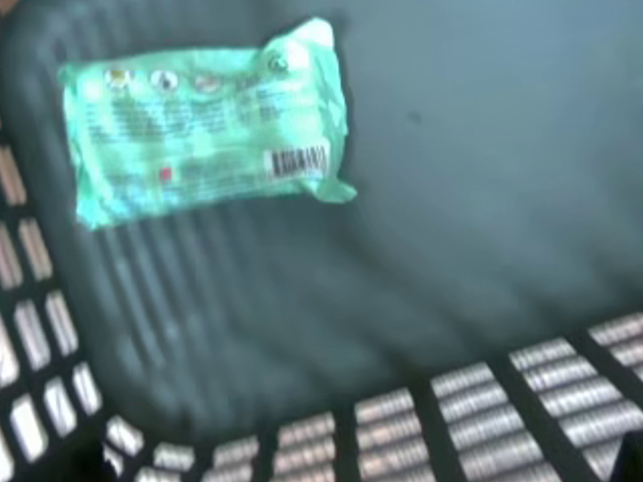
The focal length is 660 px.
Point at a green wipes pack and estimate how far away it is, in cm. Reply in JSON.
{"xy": [200, 126], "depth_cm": 29.0}
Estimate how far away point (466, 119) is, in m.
0.310
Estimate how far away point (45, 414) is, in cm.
26.7
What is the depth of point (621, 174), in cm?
30.8
